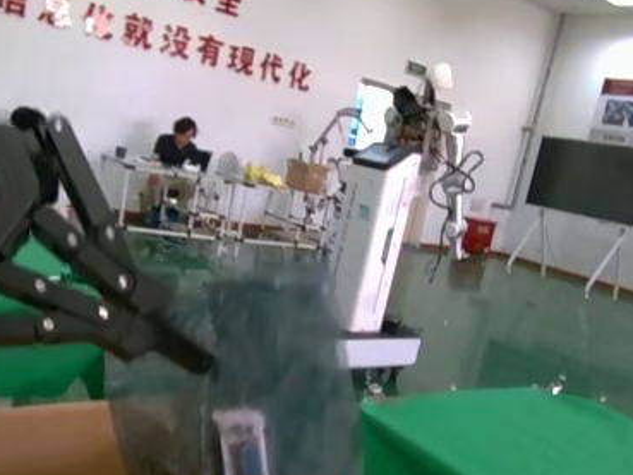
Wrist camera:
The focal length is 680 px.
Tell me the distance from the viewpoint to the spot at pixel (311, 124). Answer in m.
6.930
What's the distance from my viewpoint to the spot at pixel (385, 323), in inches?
141.2
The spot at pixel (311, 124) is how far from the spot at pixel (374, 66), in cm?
96.1
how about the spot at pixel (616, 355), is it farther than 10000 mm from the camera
nope
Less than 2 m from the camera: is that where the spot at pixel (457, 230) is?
nope
